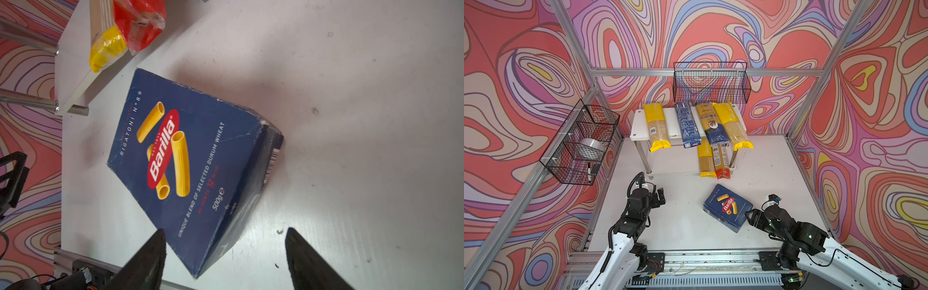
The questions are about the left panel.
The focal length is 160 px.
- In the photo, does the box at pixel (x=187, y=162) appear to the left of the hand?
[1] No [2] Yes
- 2
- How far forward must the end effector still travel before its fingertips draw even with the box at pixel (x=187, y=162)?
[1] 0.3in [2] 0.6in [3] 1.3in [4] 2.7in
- 4
